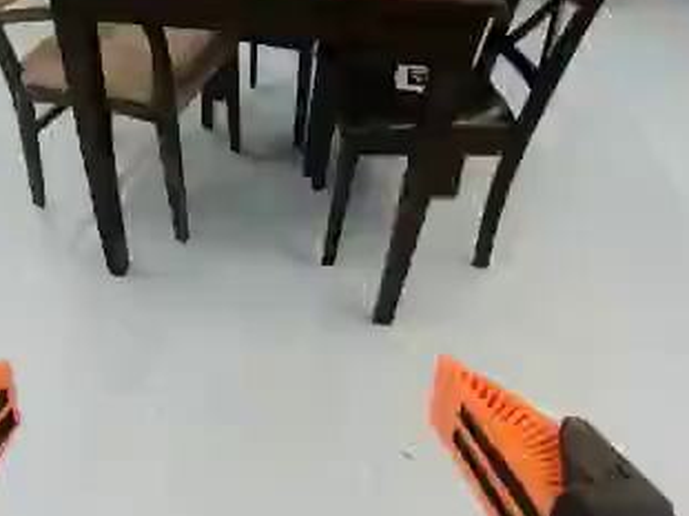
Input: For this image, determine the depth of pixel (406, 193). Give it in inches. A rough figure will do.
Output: About 41in.
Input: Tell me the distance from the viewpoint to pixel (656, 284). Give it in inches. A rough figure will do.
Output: Pixel (656, 284) sits about 58in away.
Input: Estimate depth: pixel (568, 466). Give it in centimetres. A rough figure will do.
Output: Close to 13cm.
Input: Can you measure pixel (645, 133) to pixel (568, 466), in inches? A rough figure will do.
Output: Straight line: 89in.
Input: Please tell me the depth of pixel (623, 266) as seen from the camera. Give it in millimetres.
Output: Roughly 1500mm.
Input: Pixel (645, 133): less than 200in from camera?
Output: yes
